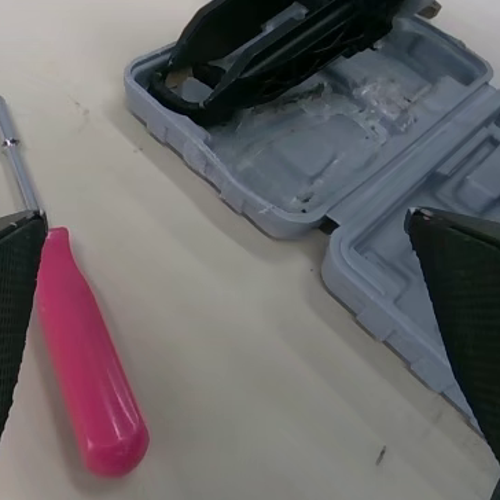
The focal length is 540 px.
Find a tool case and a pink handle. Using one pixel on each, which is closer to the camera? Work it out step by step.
Tool case: at (400, 127), depth ≈ 28.5 cm
Pink handle: at (110, 429), depth ≈ 15.7 cm
Depths: 15.7 < 28.5
Closer to the camera: pink handle
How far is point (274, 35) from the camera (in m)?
0.231
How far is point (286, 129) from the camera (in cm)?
27.0
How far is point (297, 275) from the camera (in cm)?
22.5
